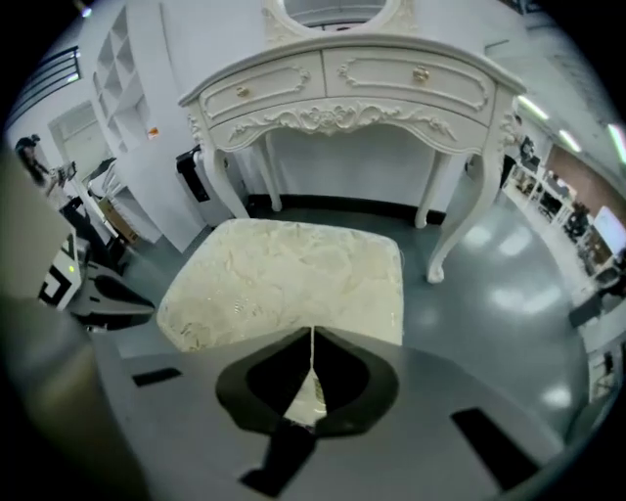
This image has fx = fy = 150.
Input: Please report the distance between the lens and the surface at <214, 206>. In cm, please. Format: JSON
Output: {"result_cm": 69.0}
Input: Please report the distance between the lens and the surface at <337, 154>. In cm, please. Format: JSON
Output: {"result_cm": 70.3}
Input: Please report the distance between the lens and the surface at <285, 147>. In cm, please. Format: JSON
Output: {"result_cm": 73.5}
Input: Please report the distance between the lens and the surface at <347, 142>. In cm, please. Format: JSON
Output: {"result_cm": 64.3}
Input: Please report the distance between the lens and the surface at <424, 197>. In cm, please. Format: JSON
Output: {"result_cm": 64.5}
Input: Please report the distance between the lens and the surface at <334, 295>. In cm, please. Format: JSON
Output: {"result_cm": 16.5}
